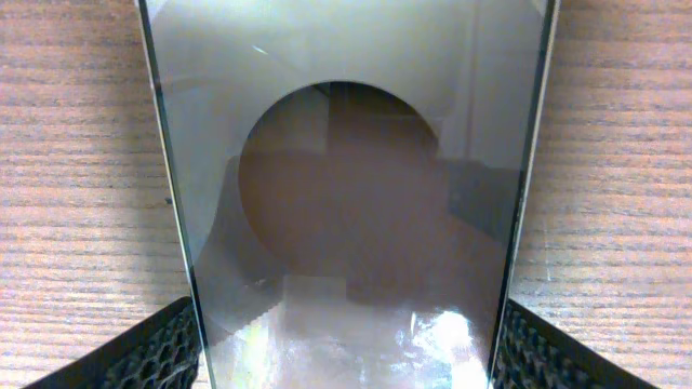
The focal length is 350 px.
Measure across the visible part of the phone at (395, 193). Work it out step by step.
Real size ~ 8.6 cm
Edges: (173, 193), (526, 193)
Apparent size = 526 - 173 = 353 px
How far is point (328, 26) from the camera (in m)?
0.072
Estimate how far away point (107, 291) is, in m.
0.098
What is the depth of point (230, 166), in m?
0.083
